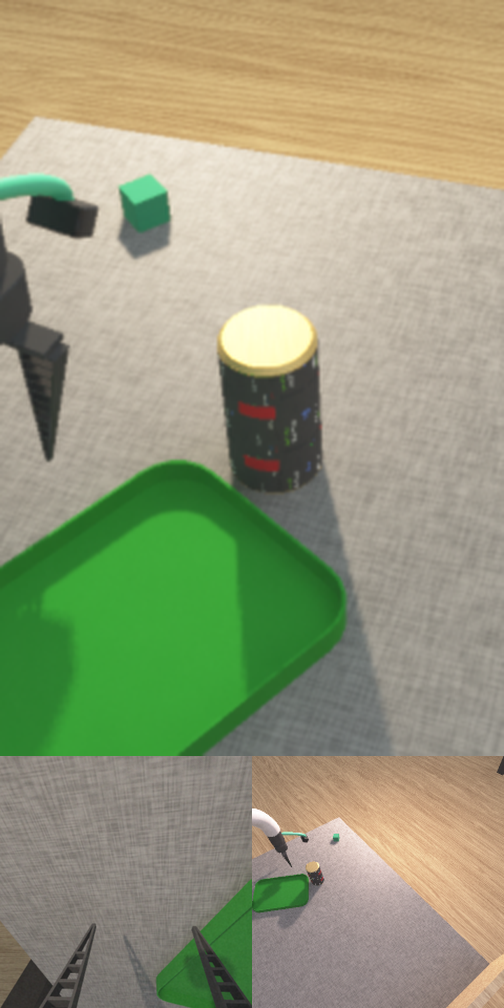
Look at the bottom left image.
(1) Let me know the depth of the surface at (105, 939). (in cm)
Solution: 22.0 centimeters
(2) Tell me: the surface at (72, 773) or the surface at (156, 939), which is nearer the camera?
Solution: the surface at (72, 773)
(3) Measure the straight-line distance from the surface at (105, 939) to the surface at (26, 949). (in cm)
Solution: 12.6 centimeters
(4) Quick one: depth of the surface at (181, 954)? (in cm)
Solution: 21.4 centimeters
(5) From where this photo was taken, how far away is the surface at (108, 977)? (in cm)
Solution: 27.6 centimeters
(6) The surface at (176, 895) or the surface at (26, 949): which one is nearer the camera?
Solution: the surface at (176, 895)
